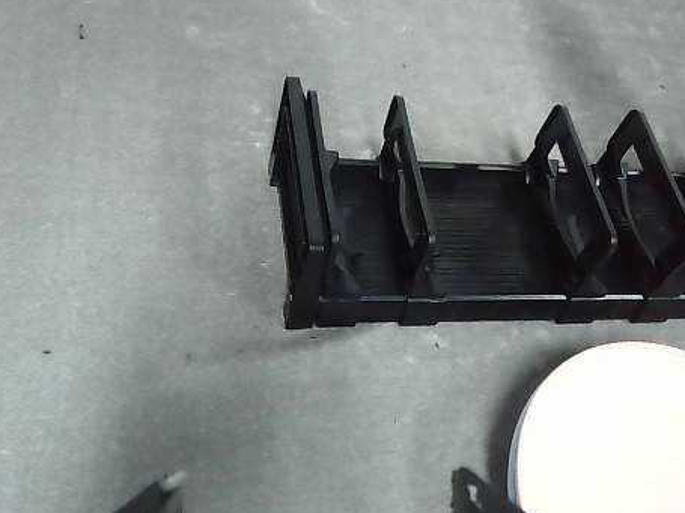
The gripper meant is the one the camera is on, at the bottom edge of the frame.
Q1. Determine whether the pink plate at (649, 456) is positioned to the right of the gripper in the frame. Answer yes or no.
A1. yes

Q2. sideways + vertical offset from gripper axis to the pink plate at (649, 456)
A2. right by 18.8 centimetres, down by 13.5 centimetres

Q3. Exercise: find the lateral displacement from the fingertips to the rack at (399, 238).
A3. right by 4.9 centimetres

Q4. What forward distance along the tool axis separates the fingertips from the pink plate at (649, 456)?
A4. about 23.7 centimetres

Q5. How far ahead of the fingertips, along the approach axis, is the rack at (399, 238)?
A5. about 31.1 centimetres

